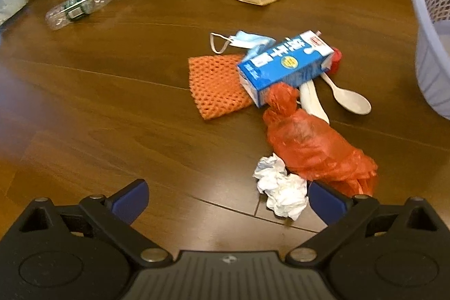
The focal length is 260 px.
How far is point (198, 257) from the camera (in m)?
0.061
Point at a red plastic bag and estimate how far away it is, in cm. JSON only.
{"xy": [314, 146], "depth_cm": 23.7}
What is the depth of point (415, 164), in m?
0.262
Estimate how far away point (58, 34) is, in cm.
55.2
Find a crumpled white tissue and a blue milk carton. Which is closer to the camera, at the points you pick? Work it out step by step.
Crumpled white tissue: pixel (282, 187), depth ~ 25.4 cm
Blue milk carton: pixel (283, 67), depth ~ 29.8 cm
Compare the depths: 25.4 < 29.8
Answer: crumpled white tissue
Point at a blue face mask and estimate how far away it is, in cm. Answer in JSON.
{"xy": [249, 40], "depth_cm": 35.5}
